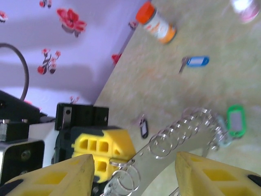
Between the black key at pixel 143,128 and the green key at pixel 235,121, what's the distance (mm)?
About 191 mm.

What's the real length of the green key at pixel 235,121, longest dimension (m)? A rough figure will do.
Looks like 0.05 m.

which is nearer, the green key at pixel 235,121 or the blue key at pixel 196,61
It's the green key.

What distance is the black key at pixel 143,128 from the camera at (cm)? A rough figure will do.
Depth: 37 cm.

